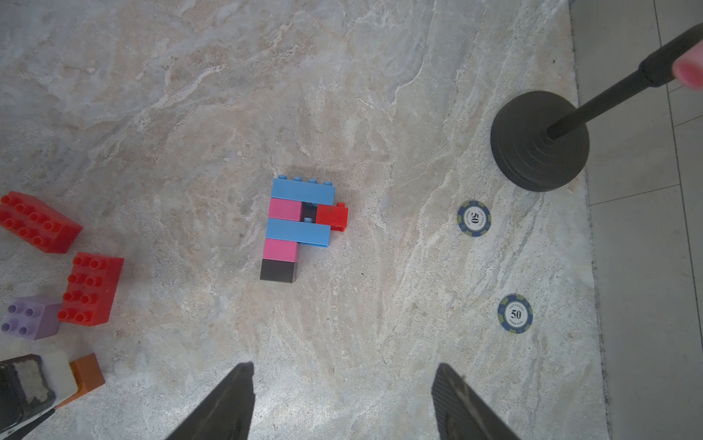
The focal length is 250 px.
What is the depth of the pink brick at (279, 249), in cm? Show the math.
Physical size: about 3.2 cm
Opposite edges: (264, 248), (296, 252)
Size in pixels = sqrt((296 - 264)^2 + (252 - 248)^2) = 32 px
Depth = focal length * physical size / size in pixels = 250 * 3.2 / 32 = 25.0 cm
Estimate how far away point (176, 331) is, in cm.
26.0
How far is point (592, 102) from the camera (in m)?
0.234
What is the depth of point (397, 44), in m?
0.312
